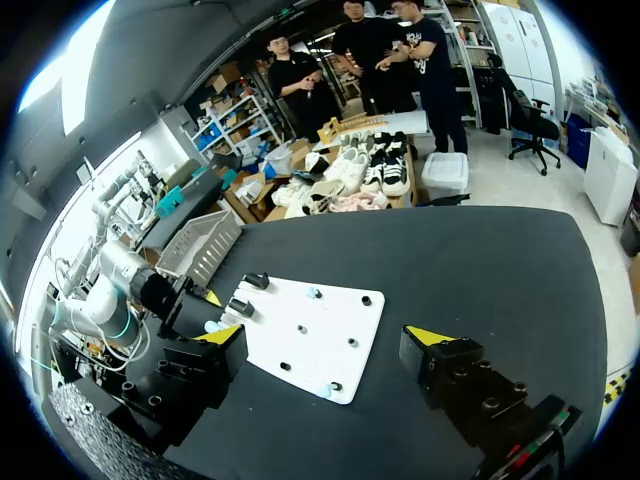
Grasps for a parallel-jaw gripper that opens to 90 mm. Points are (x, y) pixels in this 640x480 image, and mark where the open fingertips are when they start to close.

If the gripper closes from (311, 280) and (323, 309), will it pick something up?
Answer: Yes

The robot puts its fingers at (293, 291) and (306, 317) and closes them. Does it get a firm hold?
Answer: No

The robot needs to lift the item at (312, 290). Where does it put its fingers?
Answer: [[304, 298], [327, 291]]

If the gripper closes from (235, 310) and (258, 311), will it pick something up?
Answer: No

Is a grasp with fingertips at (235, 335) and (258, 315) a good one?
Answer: No

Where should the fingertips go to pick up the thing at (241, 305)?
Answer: [[240, 320], [251, 300]]

